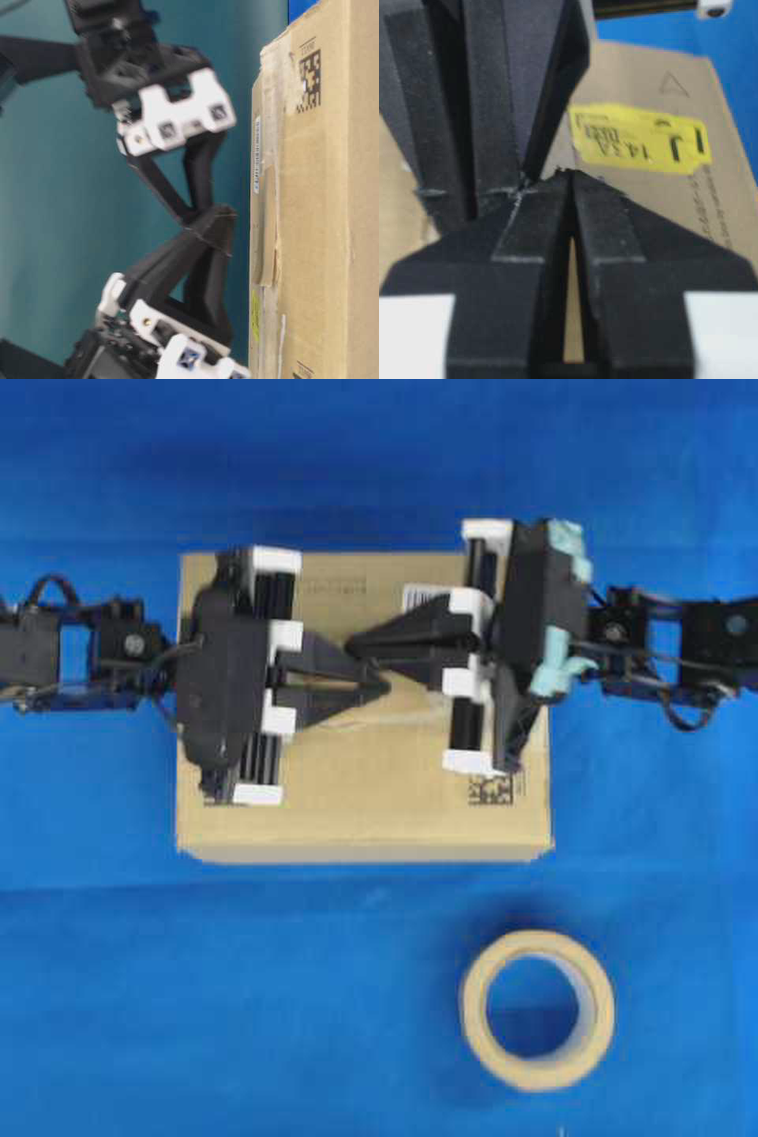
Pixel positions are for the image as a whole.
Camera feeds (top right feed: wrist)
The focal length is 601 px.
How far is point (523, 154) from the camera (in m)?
0.136
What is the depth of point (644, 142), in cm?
24.5
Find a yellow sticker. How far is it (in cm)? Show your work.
Position in the image: (639, 140)
Edges: (570, 130), (710, 147)
Span in the image = sqrt((710 - 570)^2 + (147 - 130)^2) = 141 px
Physical span ≈ 5.9 cm
Distance = focal length * physical span / span in the image = 601 * 5.9 / 141 = 25.1 cm
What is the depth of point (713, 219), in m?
0.224
